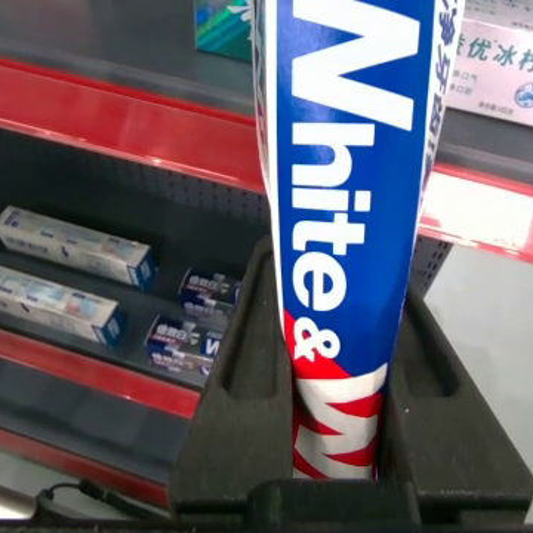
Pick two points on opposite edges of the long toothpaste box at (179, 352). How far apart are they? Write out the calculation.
Actual size ≈ 7.3 cm
Opposite edges: (174, 370), (189, 321)
Size in the image = √((189 - 174)² + (370 - 321)²) = 51 px
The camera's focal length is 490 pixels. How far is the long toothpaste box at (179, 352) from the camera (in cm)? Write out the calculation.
Depth = focal length · actual size / size in the image = 490 · 7.3 / 51 = 70.1 cm
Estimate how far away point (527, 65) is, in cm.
26.6
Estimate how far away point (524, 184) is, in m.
0.258
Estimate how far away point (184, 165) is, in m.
0.291
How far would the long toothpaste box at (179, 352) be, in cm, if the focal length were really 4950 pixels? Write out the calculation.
Depth = focal length · actual size / size in the image = 4950 · 7.3 / 51 = 708.5 cm
